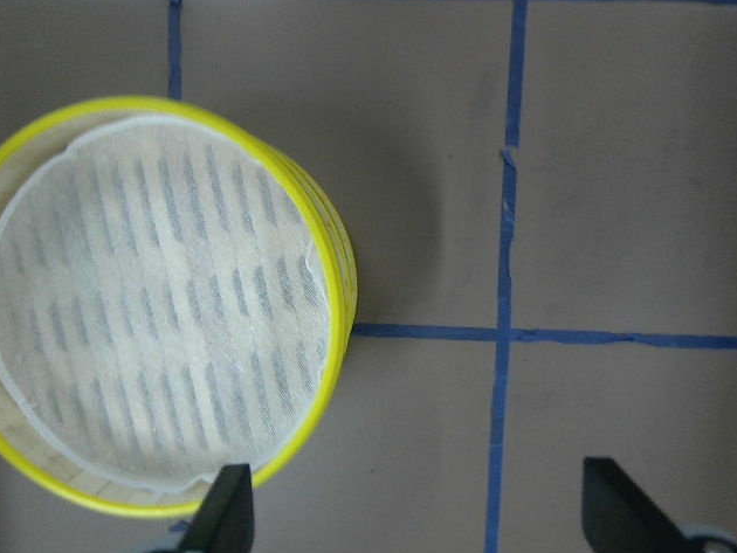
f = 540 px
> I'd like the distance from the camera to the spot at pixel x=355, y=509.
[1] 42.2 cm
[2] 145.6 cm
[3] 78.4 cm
[1] 42.2 cm
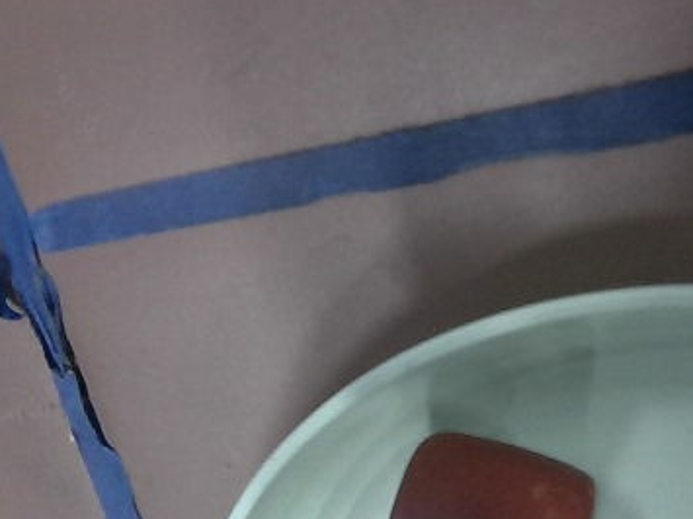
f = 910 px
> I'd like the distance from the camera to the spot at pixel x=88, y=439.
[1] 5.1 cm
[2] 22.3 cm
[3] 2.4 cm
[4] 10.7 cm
[2] 22.3 cm
